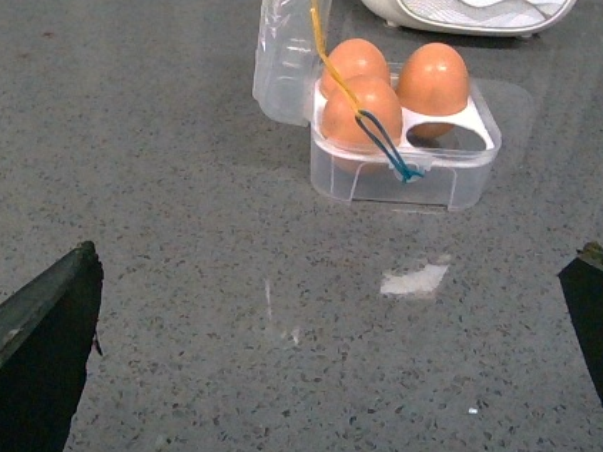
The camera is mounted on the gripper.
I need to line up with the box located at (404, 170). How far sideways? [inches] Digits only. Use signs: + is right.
2.1
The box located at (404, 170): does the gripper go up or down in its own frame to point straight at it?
down
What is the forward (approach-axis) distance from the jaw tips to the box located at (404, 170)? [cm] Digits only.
16.1
